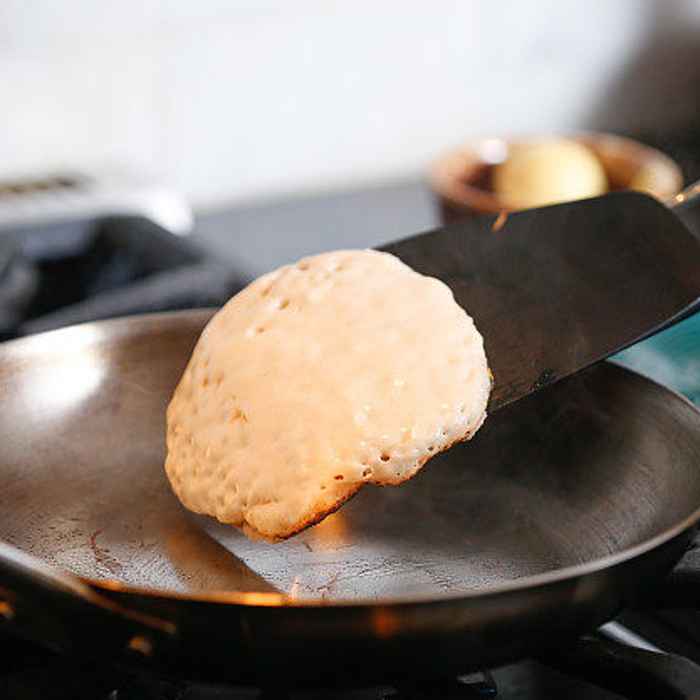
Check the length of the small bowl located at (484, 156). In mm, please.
115 millimeters
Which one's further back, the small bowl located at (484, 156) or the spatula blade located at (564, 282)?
The small bowl
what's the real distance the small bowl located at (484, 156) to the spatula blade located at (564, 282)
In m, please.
0.340 meters
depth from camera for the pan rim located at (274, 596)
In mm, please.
570 millimeters
